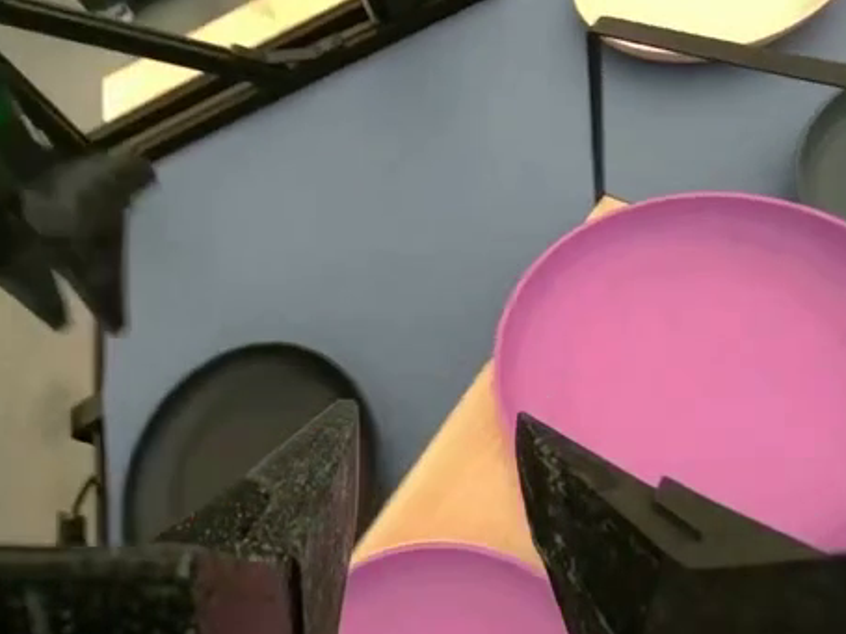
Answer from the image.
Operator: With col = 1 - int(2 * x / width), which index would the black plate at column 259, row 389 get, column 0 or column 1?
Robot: column 1
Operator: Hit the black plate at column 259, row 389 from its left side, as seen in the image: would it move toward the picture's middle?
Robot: yes
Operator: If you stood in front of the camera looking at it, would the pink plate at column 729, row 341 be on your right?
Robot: no
